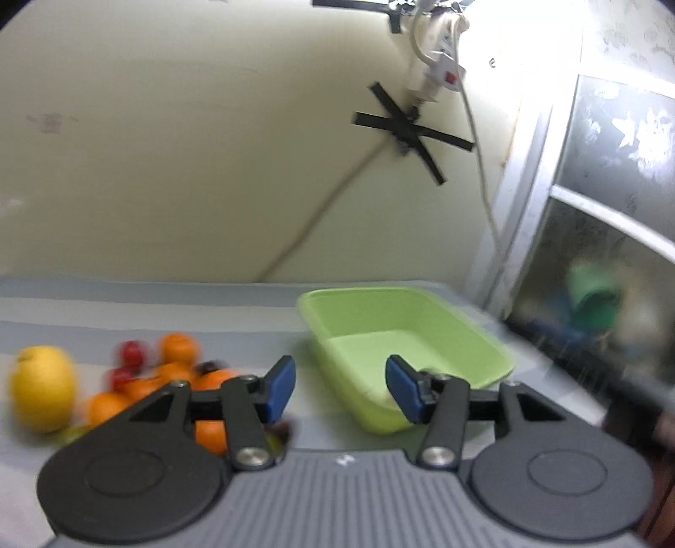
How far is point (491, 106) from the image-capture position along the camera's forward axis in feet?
1.570

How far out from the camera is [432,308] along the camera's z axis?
38.3 cm

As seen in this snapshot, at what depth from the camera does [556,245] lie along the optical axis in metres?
0.532

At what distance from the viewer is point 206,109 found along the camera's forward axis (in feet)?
1.025

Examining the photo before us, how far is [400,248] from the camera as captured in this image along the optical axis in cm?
54.4

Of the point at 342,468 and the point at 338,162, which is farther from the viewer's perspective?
the point at 338,162

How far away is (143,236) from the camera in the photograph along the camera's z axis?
34.8 cm

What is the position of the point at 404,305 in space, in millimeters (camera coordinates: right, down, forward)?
(74, 24, 392)

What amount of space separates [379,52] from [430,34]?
0.081m

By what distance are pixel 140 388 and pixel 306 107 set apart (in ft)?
1.218

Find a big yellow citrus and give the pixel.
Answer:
(42, 388)

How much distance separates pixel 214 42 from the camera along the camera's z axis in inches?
10.64

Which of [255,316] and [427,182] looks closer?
[255,316]

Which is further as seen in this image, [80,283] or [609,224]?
[609,224]

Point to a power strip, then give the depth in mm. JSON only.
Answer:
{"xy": [439, 72], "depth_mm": 335}

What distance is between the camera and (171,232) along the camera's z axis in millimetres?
364

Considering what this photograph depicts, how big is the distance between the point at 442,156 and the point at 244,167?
32.8 cm

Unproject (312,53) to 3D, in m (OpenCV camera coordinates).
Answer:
(-0.044, -0.306, 0.327)

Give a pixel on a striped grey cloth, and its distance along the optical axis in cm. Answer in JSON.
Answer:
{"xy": [127, 304], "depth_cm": 33.3}

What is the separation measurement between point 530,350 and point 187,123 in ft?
1.942

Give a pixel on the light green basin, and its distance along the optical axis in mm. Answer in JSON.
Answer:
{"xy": [380, 321], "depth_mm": 383}
